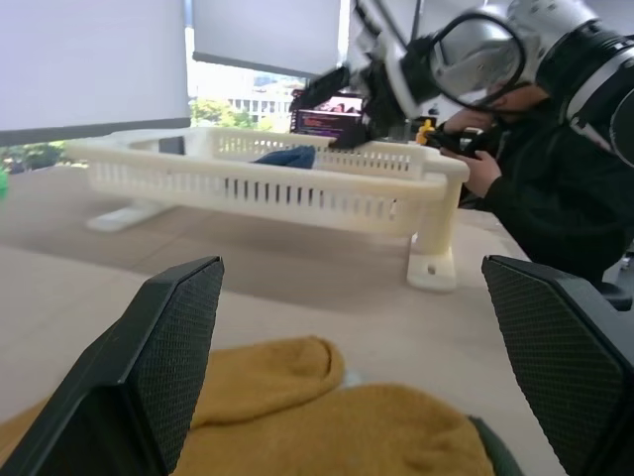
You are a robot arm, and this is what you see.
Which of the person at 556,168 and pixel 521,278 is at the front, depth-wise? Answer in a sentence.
The nearer one is pixel 521,278.
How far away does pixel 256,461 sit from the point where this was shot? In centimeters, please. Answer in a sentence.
That's 17 cm.
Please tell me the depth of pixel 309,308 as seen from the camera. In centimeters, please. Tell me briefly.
Close to 33 cm.
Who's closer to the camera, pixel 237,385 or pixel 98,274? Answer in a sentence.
Pretty sure it's pixel 237,385.
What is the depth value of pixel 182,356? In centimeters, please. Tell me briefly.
7 cm.
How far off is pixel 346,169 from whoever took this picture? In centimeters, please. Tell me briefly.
Roughly 54 cm.
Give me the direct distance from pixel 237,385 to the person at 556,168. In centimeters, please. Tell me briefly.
roughly 89 cm
